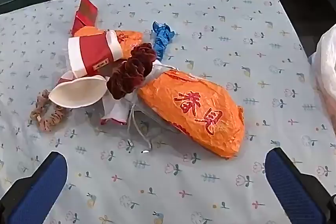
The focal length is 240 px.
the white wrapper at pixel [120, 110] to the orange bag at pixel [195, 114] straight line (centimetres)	10.9
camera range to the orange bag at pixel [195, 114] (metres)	0.311
